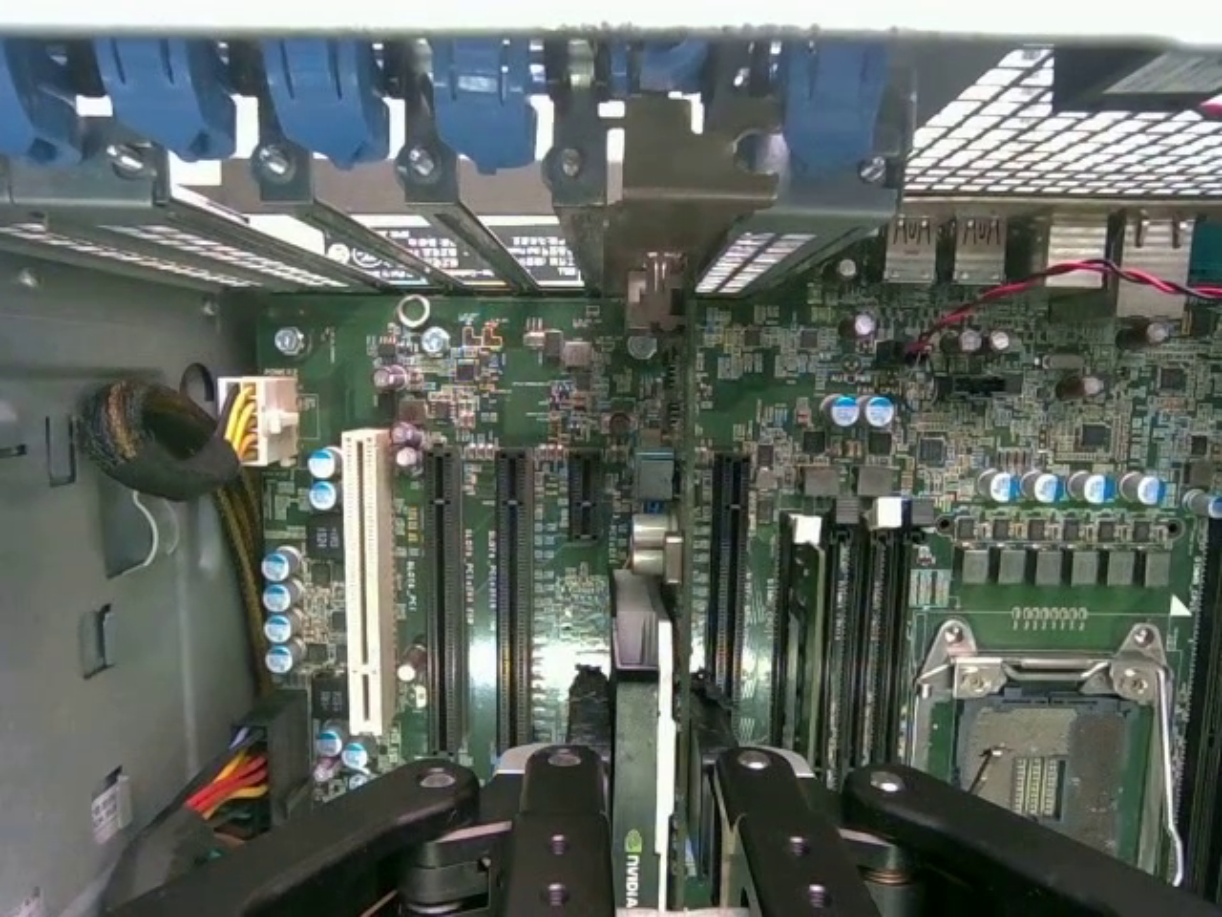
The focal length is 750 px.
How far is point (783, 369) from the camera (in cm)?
21.2
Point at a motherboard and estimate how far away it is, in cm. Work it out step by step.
Position in the image: (927, 554)
Edge pixels: (267, 507), (1201, 589)
Size in pixels = √((1201 - 267)² + (589 - 507)²) = 938 px
Actual size ≈ 27.3 cm
Distance = focal length · actual size / size in pixels = 750 · 27.3 / 938 = 21.8 cm
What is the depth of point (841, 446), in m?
0.214
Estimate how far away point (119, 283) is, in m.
0.165
